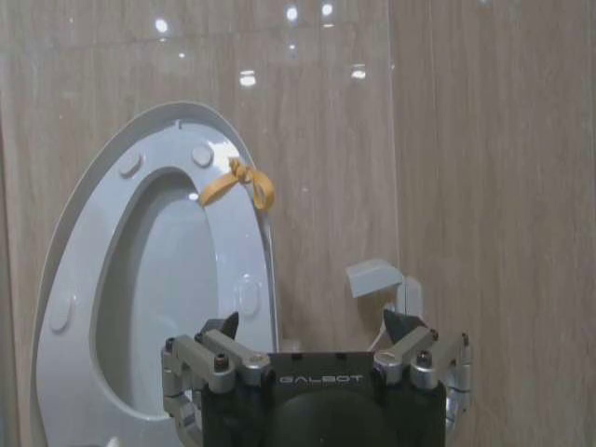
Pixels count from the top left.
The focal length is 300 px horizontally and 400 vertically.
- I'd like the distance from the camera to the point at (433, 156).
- Roughly 67.3 centimeters.
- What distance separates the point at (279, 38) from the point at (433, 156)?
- Roughly 46.7 centimeters.
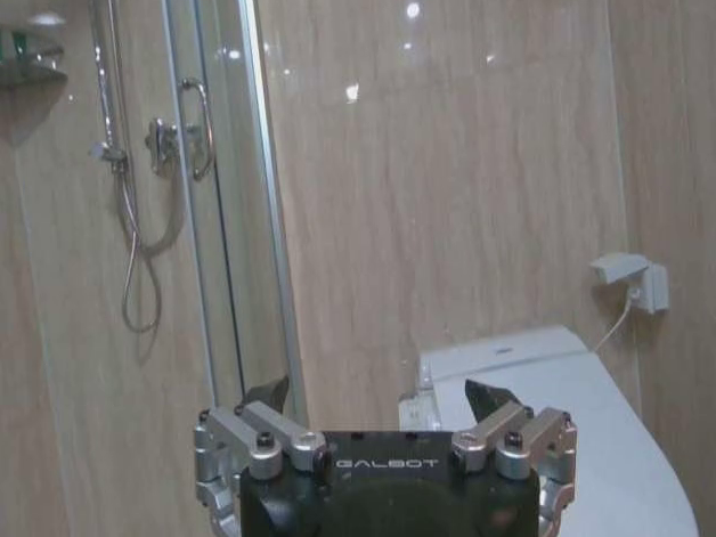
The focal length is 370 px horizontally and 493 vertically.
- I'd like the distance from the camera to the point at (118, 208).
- Roughly 125.0 centimeters.
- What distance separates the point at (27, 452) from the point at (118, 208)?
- Roughly 65.7 centimeters.
